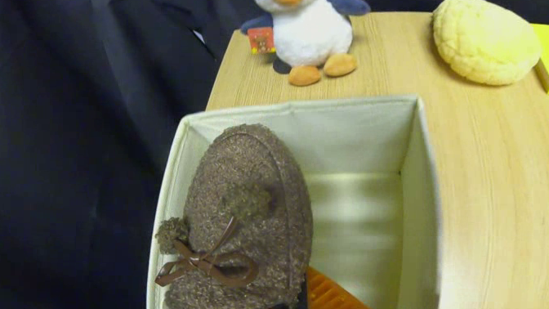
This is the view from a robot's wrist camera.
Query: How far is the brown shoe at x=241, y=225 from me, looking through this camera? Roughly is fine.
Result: 0.12 metres
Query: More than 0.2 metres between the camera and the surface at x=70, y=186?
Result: yes
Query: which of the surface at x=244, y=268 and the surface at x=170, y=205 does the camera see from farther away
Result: the surface at x=170, y=205
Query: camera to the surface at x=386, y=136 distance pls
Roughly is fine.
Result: 0.20 metres
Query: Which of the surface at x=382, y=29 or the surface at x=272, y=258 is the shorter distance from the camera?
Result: the surface at x=272, y=258
